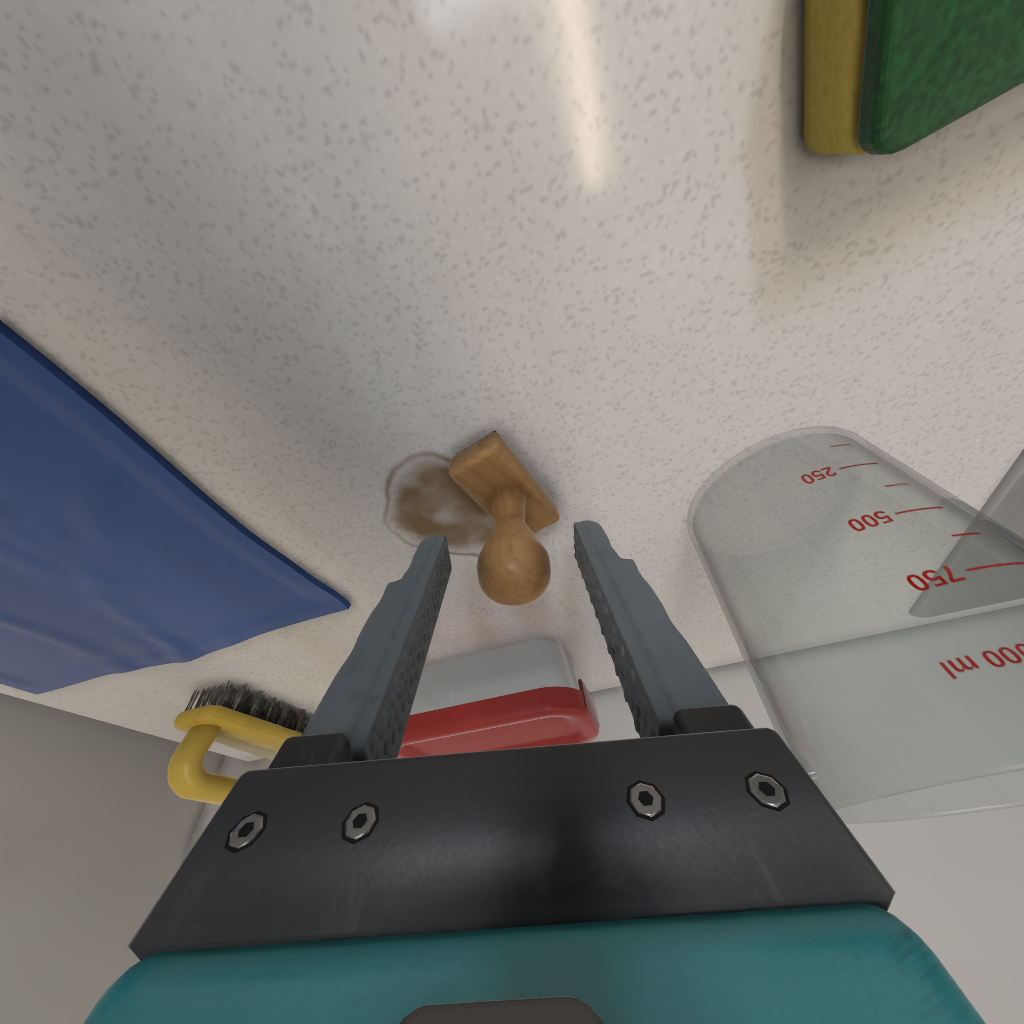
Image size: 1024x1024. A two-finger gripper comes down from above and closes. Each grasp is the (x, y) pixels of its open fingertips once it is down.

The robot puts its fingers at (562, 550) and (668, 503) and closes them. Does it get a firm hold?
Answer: No

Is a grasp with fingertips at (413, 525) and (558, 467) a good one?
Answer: No

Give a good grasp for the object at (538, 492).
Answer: [[469, 563], [563, 516]]

